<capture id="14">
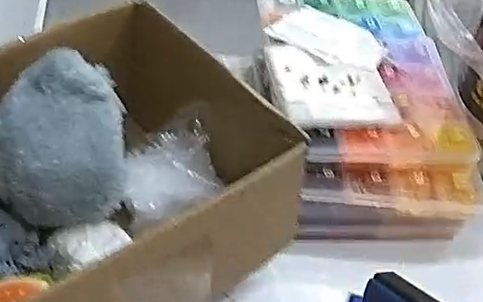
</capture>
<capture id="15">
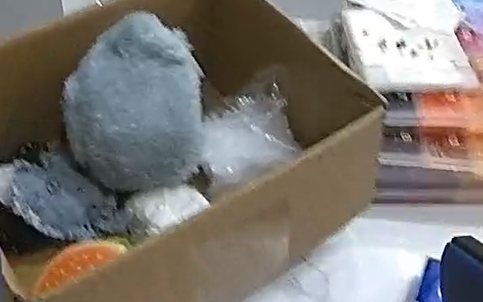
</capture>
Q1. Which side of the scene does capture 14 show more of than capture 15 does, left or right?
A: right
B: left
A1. A

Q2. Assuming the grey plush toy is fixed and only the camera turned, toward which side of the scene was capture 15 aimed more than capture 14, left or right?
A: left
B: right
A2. A

